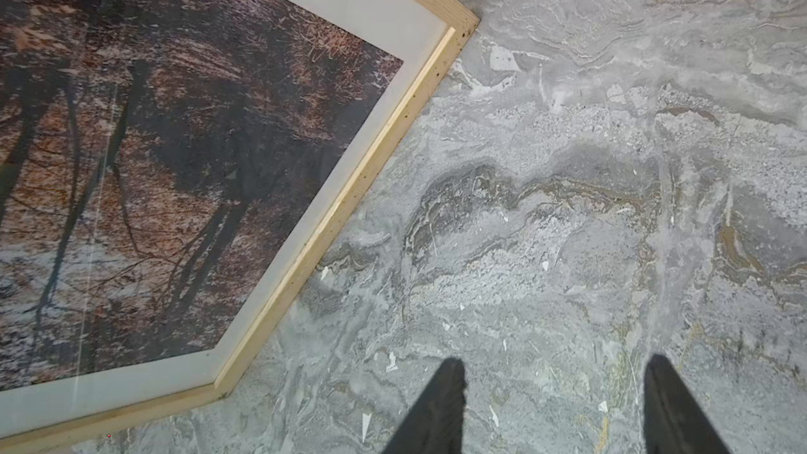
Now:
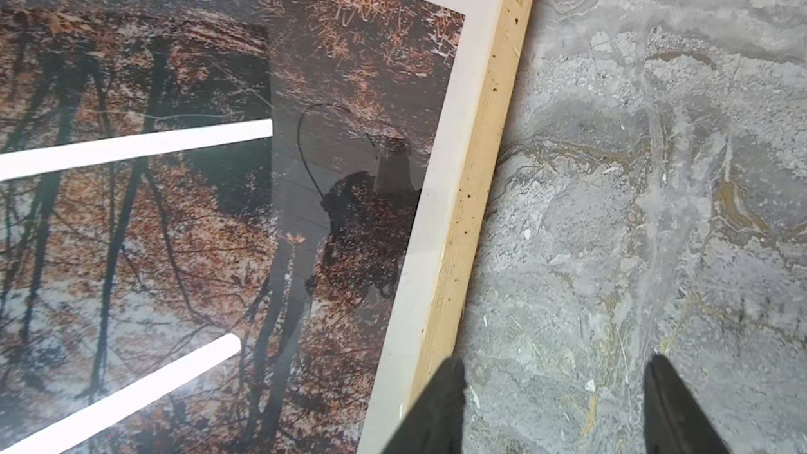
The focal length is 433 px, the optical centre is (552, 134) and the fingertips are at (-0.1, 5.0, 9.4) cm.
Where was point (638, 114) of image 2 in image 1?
[649, 161]
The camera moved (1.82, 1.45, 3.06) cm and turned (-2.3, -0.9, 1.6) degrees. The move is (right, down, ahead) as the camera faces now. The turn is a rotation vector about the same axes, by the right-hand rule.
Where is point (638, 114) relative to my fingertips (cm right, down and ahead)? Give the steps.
Same point in image 1: (649, 161)
Lens distortion: small, but non-square pixels can throw off triangulation
Estimated depth ≈ 25.0 cm
Right of the camera = (x - centre x) × depth / focal length = (638 - 552) × 25.0 / 433 = 5.0 cm
Down from the camera = (y - centre y) × depth / focal length = (114 - 134) × 25.0 / 433 = -1.2 cm
From the fingertips = (right, down, depth) - fingertips = (5.0, -1.2, 25.0) - (-0.1, 5.0, 9.4) = (5.1, -6.2, 15.6) cm
Between the fingers? no
